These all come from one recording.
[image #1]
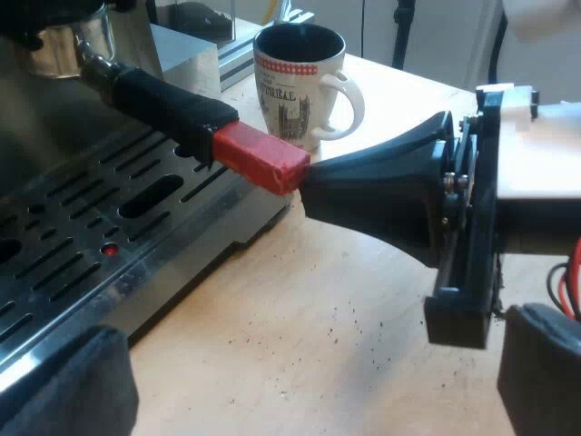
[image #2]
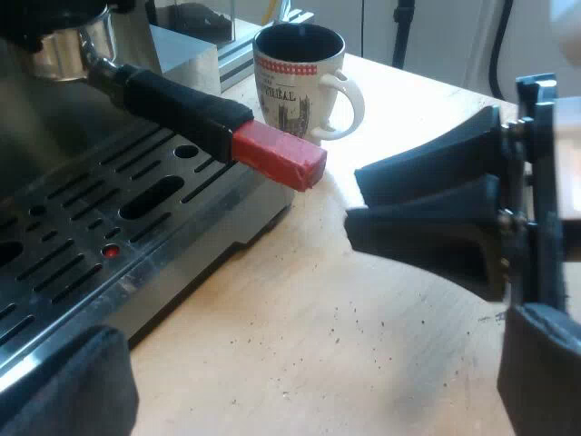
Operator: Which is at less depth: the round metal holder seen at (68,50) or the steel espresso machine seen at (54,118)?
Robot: round metal holder
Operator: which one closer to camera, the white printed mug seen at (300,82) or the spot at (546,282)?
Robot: spot at (546,282)
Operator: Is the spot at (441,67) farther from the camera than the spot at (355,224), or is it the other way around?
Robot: spot at (441,67)
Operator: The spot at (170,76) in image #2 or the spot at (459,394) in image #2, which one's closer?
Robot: spot at (459,394) in image #2
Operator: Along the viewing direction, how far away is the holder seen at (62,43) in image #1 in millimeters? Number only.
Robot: 308
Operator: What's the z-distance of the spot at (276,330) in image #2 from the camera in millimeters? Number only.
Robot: 374
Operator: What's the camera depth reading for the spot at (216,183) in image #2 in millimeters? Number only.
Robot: 406
